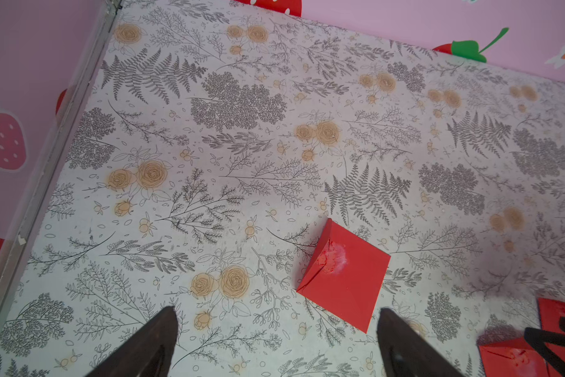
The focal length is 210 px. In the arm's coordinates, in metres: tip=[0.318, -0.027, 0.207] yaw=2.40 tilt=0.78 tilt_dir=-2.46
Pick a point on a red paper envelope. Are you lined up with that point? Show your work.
Red paper envelope: at (511, 357)
Spot straight below the gripper: (262, 283)
Error right in the image ~ 0.339 m
Error up in the image ~ -0.091 m
Image right, in the arm's axes = (cos(yaw), sin(yaw)) = (cos(2.40), sin(2.40)) = (-0.737, 0.675)
Image up, in the arm's axes = (-sin(yaw), cos(yaw)) = (-0.675, -0.737)
Move = error right * image right + error up * image up = 0.339 * (-0.737, 0.675) + (-0.091) * (-0.675, -0.737) = (-0.188, 0.296) m
Target = tip + move = (0.318, -0.027) + (-0.188, 0.296) = (0.130, 0.269) m
Distance to move = sqrt((-0.188)**2 + 0.296**2) = 0.351 m
Lined up (within 0.02 m)? 0.351 >= 0.02, so no
